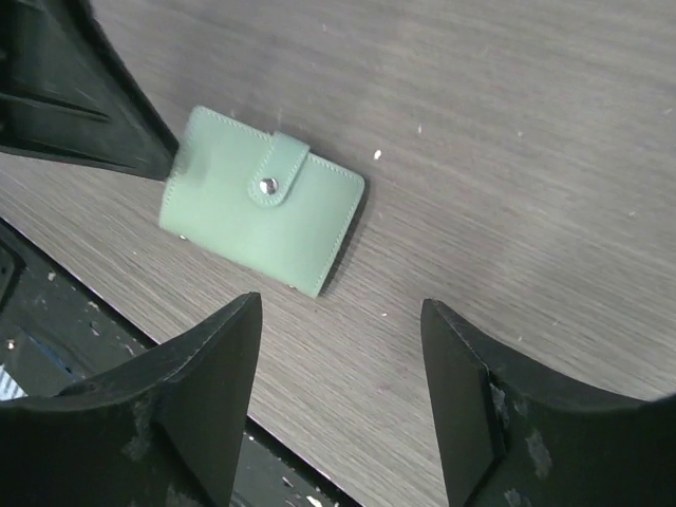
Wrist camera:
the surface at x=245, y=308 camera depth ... 13.1 centimeters
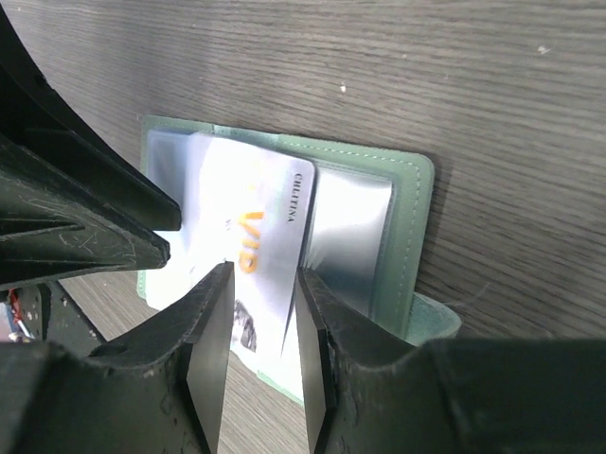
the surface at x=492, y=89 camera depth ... 11.0 centimeters
